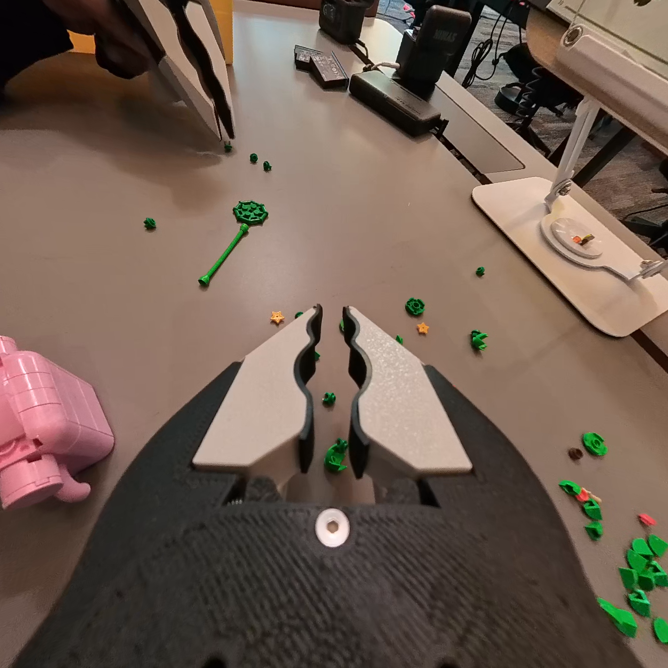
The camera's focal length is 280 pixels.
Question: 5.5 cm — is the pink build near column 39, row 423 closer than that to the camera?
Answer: no

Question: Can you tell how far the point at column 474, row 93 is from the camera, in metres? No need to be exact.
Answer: 2.50 m

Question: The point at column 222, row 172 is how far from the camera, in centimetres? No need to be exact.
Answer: 27 cm

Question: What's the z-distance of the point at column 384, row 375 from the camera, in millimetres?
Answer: 90 mm

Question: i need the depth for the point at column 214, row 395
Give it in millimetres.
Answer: 82 mm

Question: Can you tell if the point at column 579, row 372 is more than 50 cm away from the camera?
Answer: no

